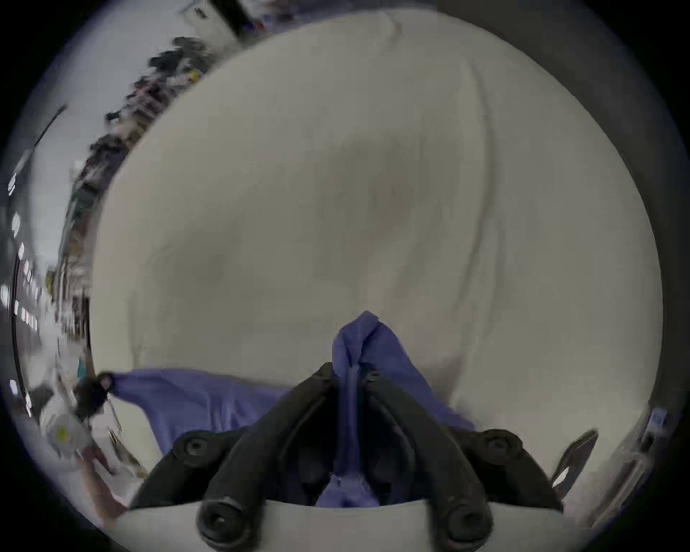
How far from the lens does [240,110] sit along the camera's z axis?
0.28 m

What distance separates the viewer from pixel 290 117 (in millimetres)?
239

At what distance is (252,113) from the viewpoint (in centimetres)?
26.8
